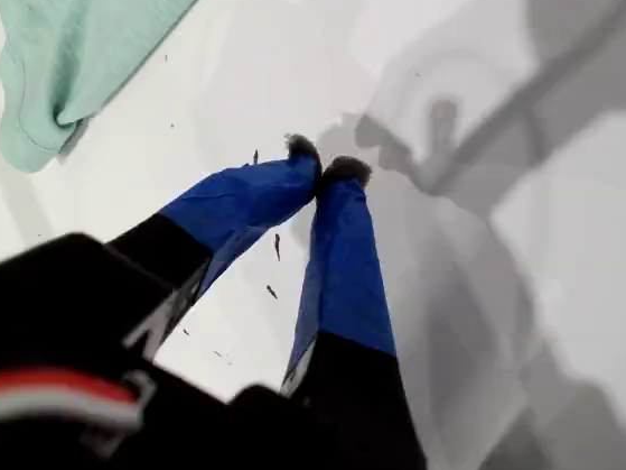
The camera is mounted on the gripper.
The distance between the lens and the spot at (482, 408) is 162 millimeters.
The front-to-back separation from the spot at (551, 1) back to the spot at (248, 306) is 87 millimeters.
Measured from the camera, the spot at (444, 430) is 172 millimeters away.
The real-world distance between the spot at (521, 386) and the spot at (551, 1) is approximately 99 millimeters.
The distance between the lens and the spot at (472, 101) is 140 millimeters.
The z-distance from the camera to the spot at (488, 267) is 149 millimeters.
